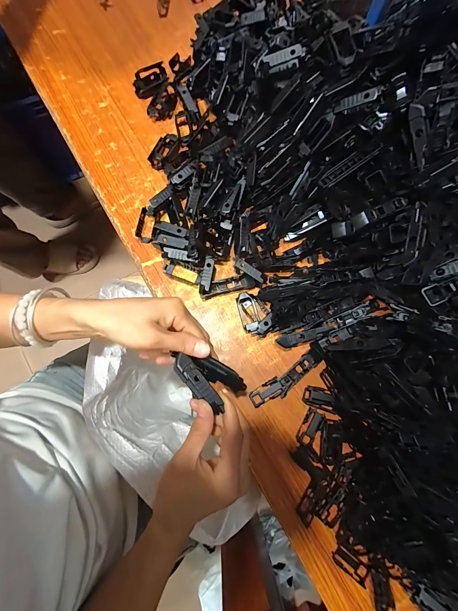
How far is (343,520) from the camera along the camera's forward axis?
0.951ft

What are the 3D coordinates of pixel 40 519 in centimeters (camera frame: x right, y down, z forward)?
(-15.8, 17.8, 22.9)

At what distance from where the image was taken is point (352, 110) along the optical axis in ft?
1.008

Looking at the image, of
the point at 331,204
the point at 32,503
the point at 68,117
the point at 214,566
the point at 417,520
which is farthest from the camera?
the point at 214,566

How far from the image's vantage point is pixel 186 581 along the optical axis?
718mm

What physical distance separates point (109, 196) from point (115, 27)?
30.4cm

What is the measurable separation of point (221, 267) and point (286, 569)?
0.846 m

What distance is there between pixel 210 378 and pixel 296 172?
0.885ft

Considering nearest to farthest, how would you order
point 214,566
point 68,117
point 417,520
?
point 417,520
point 68,117
point 214,566

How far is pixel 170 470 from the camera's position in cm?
23.3

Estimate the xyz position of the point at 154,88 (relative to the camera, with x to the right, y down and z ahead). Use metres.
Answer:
(-0.110, -0.322, 0.407)

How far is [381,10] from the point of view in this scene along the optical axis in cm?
28.7

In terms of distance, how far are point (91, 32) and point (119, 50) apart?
59 mm

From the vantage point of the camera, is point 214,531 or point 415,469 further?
point 214,531

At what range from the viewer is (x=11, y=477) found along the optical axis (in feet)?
0.746

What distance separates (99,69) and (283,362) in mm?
513

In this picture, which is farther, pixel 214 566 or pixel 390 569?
pixel 214 566

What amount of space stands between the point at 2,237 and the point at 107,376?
0.576 m

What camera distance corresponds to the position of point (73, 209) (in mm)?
989

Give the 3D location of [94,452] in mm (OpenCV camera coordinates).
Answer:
(-151, 164, 307)

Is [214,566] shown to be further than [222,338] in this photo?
Yes

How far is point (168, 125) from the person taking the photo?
0.403 m

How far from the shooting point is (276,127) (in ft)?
1.070
